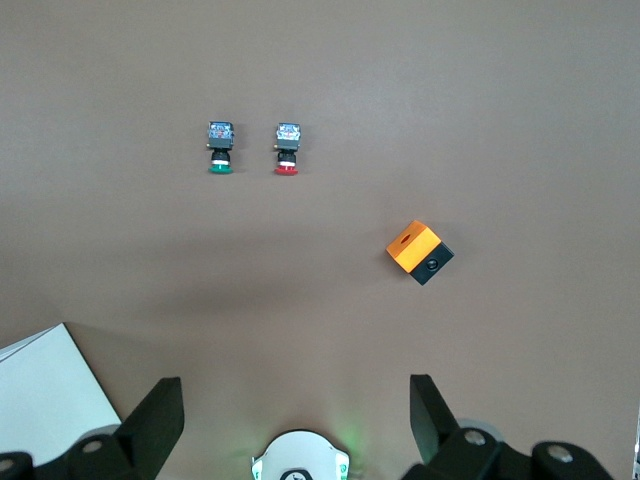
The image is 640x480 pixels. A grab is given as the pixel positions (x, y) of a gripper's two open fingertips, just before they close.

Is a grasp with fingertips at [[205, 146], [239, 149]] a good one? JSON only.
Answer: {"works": true}

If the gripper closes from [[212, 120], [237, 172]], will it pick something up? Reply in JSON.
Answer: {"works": true}

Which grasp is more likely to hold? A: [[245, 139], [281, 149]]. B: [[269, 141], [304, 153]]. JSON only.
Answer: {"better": "B", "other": "finger_hits_object"}

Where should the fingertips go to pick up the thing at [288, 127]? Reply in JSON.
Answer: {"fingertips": [[270, 146], [304, 151]]}

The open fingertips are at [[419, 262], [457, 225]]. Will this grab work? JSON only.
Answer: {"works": false, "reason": "finger_hits_object"}

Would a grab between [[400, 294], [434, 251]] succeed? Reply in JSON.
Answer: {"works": false, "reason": "finger_hits_object"}

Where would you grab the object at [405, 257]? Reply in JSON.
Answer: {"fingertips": [[410, 279], [435, 230]]}

